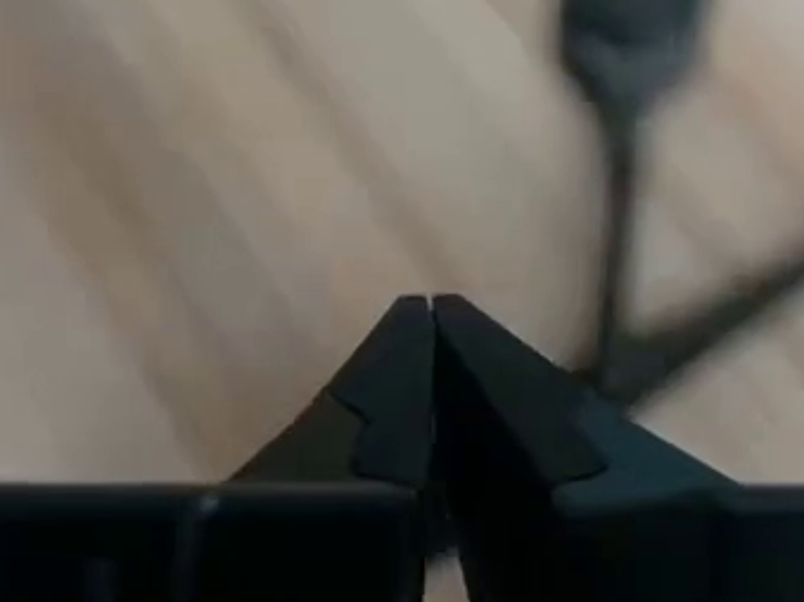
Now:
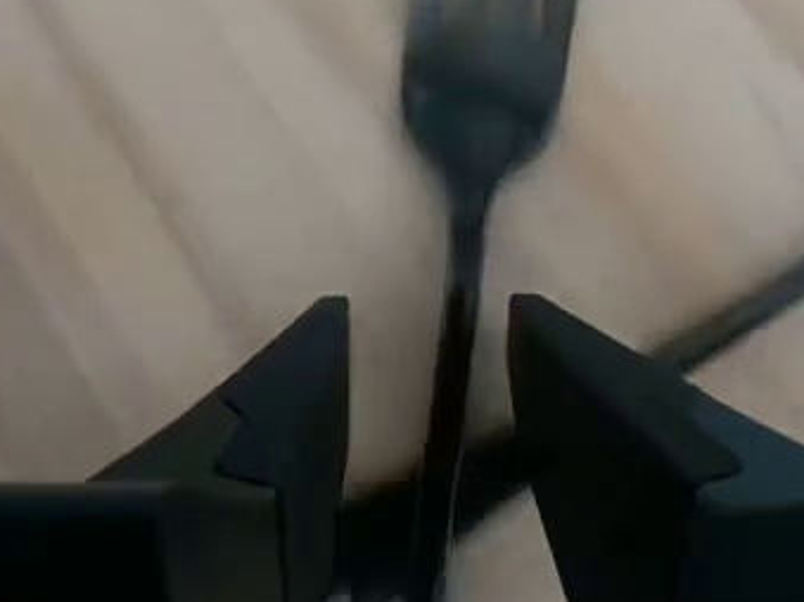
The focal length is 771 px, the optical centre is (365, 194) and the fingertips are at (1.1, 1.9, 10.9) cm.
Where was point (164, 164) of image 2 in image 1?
[345, 97]
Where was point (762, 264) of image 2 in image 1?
out of view
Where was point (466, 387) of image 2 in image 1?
[626, 292]
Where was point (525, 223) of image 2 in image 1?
[669, 143]
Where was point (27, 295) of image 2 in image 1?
[224, 221]
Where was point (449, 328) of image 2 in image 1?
[606, 241]
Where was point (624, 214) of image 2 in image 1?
[759, 137]
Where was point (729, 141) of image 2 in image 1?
out of view
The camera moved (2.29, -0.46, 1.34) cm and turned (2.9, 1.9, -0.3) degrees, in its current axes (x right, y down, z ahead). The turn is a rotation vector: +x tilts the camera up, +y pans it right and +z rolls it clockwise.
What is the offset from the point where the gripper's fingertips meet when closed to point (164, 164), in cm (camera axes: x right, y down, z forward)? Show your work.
In image 1: (345, 97)
Lens distortion: small
Corrected for the turn = (345, 97) rotated by (-2.9, -1.9, 0.3) degrees = (320, 136)
Disparity in x = 320 - 164 = 156 px
Pixels from centre = 320 - 365 = -45 px
Depth = (focal length * move right - pixels from centre * move ahead) / disparity = (771 * 2.29 - (-45) * 1.34) / 156 = (1765.59 - (-60.3)) / 156 = 1825.89 / 156 = 11.7 cm
Right of the camera = (x - centre x) * depth / focal length = (164 - 365) * 11.7 / 771 = -3.1 cm
Down from the camera = (y - centre y) * depth / focal length = (164 - 194) * 11.7 / 771 = -0.5 cm
From the fingertips = (right, down, depth) - fingertips = (-3.1, -0.5, 11.7) - (1.1, 1.9, 10.9) = (-4.2, -2.4, 0.8) cm
Is that point where the fingertips would close? no
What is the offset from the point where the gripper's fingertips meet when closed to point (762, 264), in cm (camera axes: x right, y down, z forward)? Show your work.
In image 1: out of view, so can't triangulate
Depth by eye ≈ 11.4 cm
Right of the camera = (x - centre x) * depth / focal length = (762 - 365) * 11.4 / 771 = 5.9 cm
Down from the camera = (y - centre y) * depth / focal length = (264 - 194) * 11.4 / 771 = 1.0 cm
From the fingertips = (right, down, depth) - fingertips = (5.9, 1.0, 11.4) - (1.1, 1.9, 10.9) = (4.8, -0.9, 0.5) cm
Is that point where the fingertips would close? maybe
